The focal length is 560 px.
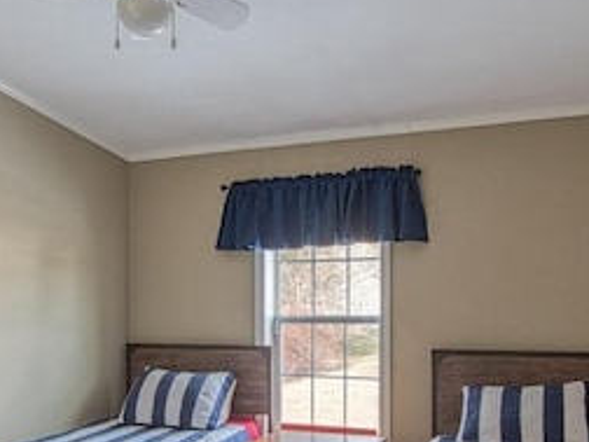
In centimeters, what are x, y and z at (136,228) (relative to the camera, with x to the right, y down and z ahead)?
(-111, 9, 402)

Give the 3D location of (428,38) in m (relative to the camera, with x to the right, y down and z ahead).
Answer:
(0.58, -0.75, 2.54)

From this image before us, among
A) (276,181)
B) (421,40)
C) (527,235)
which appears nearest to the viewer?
(421,40)

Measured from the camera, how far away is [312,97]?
3.13 m

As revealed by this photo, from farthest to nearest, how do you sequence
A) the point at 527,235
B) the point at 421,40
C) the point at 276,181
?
the point at 276,181 → the point at 527,235 → the point at 421,40

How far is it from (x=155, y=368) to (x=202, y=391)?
0.51 meters

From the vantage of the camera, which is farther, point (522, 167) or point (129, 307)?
point (129, 307)

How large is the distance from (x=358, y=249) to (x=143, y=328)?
1.63 metres

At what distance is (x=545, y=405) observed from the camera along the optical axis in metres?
2.53

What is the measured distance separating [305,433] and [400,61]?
2.08 metres

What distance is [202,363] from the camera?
11.9 ft

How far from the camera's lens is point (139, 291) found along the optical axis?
3.95 meters

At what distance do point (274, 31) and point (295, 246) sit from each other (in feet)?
4.56

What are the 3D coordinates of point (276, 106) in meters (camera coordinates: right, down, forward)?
(-0.09, -0.60, 3.27)

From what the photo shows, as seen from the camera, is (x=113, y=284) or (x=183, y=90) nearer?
(x=183, y=90)

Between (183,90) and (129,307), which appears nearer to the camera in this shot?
(183,90)

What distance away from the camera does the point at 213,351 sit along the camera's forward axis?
361cm

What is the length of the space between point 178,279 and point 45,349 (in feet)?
3.21

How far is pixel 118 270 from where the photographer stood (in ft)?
12.8

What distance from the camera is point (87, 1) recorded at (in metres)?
2.36

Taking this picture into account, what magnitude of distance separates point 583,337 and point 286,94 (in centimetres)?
206

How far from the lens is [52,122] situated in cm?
351

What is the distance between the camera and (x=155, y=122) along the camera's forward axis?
3.56 m
